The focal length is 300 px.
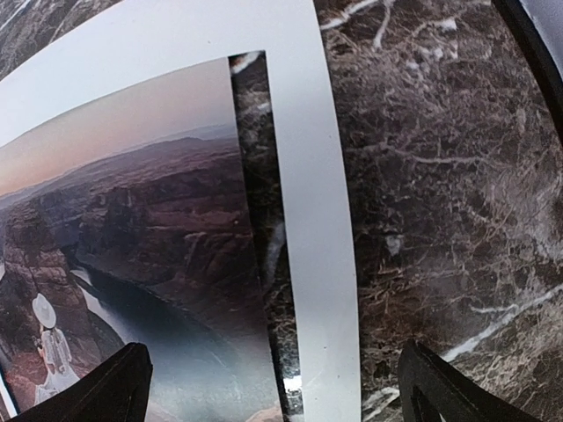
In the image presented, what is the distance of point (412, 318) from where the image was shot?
0.358 ft

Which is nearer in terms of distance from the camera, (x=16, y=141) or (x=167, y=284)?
(x=167, y=284)

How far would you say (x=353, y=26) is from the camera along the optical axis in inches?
4.50

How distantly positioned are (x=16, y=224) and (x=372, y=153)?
0.709ft

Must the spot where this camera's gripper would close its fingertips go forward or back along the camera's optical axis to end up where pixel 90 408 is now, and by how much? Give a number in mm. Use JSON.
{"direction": "back", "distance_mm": 38}

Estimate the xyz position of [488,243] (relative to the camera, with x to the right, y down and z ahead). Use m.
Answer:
(0.089, 0.013, 0.103)

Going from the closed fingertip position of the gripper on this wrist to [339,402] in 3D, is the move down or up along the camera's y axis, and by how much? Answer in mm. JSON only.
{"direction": "down", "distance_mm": 33}

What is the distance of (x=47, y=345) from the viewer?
0.475 feet

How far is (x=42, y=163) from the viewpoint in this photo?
0.475ft

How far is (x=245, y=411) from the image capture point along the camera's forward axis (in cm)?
11.9

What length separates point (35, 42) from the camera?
0.16m

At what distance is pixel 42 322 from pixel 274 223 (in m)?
0.17

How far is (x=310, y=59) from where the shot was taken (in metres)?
0.12

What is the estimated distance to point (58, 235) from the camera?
0.14 meters

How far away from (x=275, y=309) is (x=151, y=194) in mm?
74

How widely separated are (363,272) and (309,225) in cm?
2.9

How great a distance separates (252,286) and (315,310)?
0.03m

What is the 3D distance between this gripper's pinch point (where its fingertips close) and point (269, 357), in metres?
0.03

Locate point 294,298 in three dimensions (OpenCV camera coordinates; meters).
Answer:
(0.008, 0.035, 0.118)

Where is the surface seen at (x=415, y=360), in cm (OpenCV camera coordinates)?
(4.6, 4.8, 8.2)

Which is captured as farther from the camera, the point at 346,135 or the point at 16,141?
the point at 16,141

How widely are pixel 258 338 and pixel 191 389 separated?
47mm

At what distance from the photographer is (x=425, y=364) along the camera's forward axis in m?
0.07

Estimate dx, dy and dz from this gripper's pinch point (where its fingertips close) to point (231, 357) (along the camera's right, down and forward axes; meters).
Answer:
(-0.019, 0.011, 0.026)

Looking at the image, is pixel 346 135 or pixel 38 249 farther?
pixel 38 249
